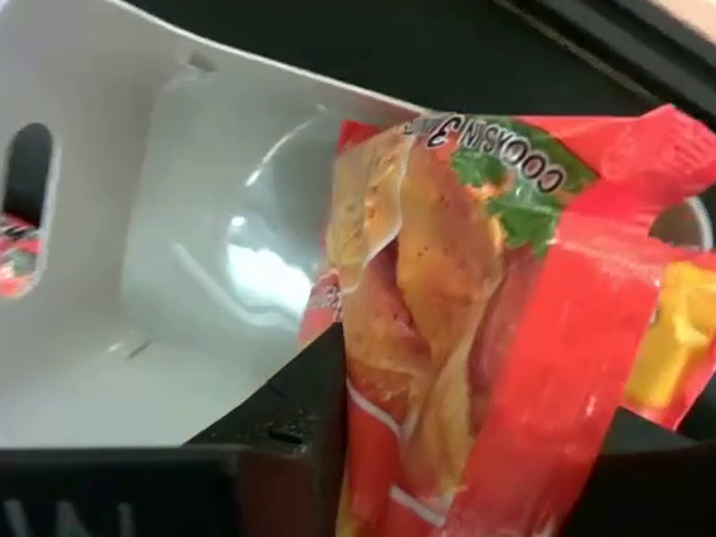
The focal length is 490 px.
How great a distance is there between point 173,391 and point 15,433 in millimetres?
52

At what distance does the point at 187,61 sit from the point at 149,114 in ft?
0.09

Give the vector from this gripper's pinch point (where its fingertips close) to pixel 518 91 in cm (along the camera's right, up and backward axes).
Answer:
(5.0, 8.8, -8.0)

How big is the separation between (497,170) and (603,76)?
0.14 m

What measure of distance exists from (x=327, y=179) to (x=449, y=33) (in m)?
0.07

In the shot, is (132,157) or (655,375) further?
(132,157)

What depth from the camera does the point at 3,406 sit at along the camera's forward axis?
0.16 m

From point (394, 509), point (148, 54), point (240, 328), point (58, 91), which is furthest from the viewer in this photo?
point (240, 328)

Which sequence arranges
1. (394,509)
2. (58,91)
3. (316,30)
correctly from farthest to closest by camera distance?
(316,30) → (58,91) → (394,509)

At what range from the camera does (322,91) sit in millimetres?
159

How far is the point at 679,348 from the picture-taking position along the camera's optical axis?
9.9cm

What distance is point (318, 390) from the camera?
0.07m

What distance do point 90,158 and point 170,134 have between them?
3.8cm

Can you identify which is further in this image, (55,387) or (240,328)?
(240,328)

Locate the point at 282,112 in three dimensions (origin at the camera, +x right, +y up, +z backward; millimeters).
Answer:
(-30, 63, -197)

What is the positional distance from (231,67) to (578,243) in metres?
0.15

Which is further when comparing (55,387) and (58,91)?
(55,387)

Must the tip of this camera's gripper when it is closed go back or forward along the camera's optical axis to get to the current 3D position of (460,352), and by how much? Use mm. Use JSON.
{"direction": "back", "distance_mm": 42}

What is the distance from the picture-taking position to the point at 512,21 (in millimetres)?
184

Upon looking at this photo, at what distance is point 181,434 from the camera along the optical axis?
17.5cm

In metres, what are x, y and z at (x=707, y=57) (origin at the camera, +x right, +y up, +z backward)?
(0.128, 0.077, -0.173)

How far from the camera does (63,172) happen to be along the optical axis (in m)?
0.16

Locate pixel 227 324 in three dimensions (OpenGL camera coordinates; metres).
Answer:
(-0.058, -0.025, -0.220)

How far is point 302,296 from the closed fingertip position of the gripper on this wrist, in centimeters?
11.0

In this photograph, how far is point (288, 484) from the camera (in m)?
0.05

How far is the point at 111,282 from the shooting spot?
8.32 inches

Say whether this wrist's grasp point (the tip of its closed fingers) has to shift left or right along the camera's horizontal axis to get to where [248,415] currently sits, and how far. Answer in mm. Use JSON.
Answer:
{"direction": "left", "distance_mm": 28}
